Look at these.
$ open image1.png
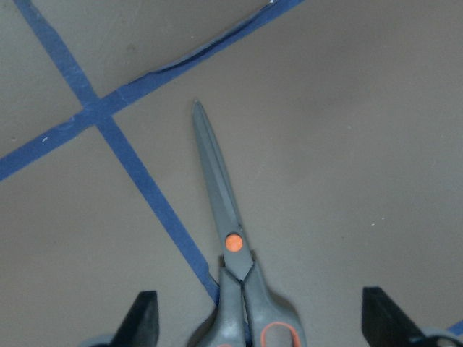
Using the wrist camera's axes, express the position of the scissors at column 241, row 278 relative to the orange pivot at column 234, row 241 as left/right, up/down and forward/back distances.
right: 0.5 centimetres; down: 2.2 centimetres; forward: 0.3 centimetres
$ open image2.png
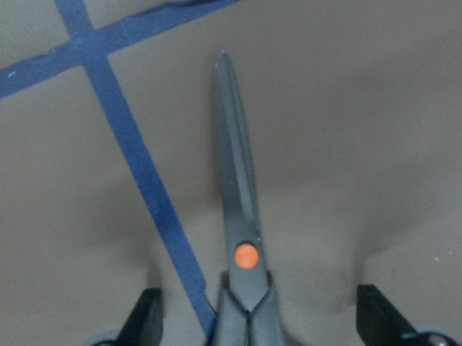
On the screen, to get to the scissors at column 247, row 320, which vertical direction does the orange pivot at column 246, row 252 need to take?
down
